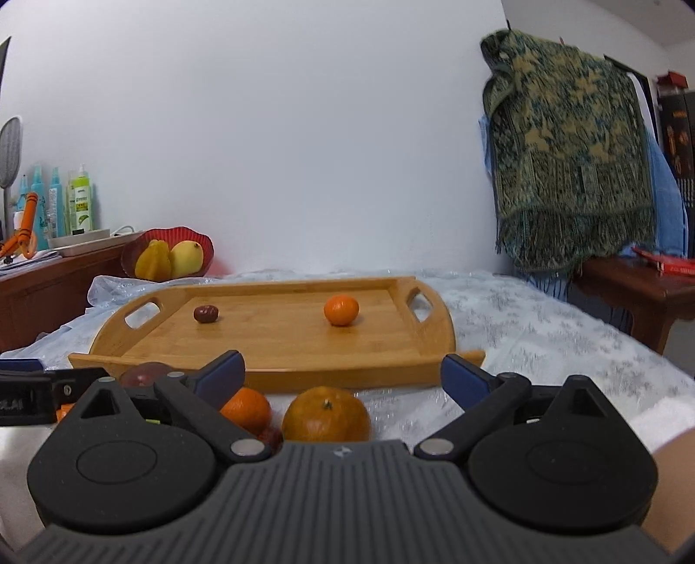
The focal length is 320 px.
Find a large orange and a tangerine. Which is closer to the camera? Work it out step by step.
Large orange: at (324, 414), depth ~ 16.6 cm
Tangerine: at (341, 310), depth ~ 33.7 cm
Depths: 16.6 < 33.7
Closer: large orange
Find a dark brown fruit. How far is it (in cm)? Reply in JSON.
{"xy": [206, 314], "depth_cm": 35.9}
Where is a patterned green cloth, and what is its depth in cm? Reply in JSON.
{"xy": [570, 167], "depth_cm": 64.1}
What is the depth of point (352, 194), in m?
0.766
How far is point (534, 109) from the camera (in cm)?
60.4
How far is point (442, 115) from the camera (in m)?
0.721
